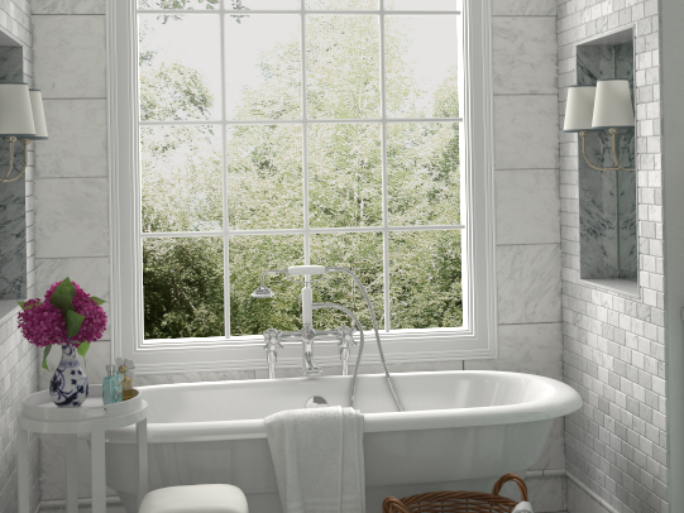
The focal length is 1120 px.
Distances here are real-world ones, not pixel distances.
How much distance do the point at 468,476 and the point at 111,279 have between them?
6.17ft

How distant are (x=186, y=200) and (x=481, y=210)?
531 cm

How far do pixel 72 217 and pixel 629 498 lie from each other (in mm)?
2735

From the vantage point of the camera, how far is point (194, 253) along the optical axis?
33.9 ft

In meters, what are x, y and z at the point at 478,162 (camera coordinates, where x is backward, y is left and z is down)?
(-5.39, -0.66, -0.46)

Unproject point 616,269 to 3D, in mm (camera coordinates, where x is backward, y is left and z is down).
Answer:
(-5224, -1281, 61)

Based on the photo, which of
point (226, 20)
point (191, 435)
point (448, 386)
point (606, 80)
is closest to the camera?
point (191, 435)

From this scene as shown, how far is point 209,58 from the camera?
10.2 m

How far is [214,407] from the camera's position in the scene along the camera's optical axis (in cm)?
501

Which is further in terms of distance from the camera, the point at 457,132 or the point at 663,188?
the point at 457,132

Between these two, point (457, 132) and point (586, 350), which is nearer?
point (586, 350)

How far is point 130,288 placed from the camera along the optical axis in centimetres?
522

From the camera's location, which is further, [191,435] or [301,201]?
[301,201]

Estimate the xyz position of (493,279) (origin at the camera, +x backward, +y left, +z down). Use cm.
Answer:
(-544, -74, 11)

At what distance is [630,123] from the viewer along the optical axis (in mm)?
4554

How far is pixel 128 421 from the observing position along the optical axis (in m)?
3.93

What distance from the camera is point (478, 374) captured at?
16.9 feet

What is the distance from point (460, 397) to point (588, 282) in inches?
30.7

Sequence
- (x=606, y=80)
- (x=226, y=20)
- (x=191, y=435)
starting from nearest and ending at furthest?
(x=191, y=435) → (x=606, y=80) → (x=226, y=20)

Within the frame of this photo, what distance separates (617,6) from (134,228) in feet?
7.79

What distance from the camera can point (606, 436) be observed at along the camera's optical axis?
498 centimetres

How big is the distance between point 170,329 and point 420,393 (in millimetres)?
5558

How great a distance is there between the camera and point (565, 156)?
5351 millimetres
